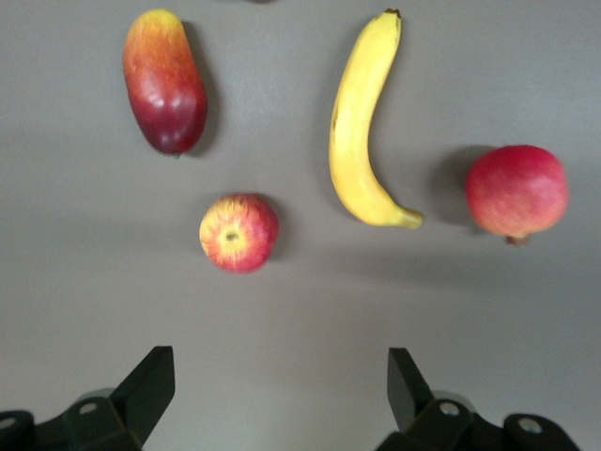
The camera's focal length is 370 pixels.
- If the photo is rotated 90 degrees clockwise, which ends up farther right: the apple or the banana?
- the banana
- Which of the banana or the apple could be slid left, as the camera sees it, without getting any closer to the other?
- the apple
- If you spun the picture half a turn, which of the banana or the apple would sit higher in the frame?
- the apple
- If the banana stays put and the apple is nudged so they separate, which way is the apple nudged, left or right, as the camera sees it?
- left
